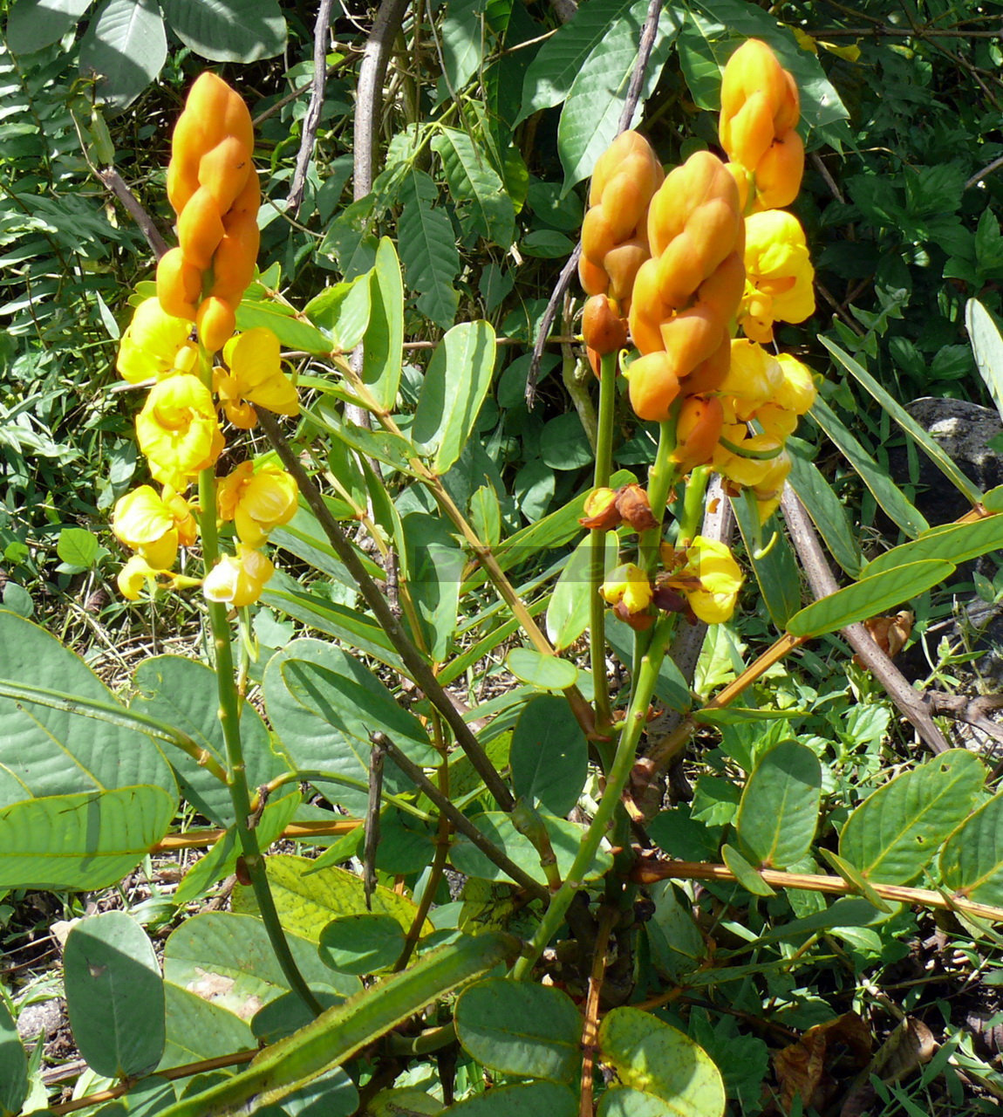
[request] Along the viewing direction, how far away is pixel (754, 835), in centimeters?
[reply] About 89.9 cm
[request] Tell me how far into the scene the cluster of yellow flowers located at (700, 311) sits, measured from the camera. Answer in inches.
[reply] About 25.6 in
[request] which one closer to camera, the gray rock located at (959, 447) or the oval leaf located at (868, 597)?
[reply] The oval leaf
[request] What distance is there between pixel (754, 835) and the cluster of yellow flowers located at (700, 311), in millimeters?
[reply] About 366 mm
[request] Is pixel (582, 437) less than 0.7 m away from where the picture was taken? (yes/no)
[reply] No
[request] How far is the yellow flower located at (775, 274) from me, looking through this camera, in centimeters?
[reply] About 70.7 cm
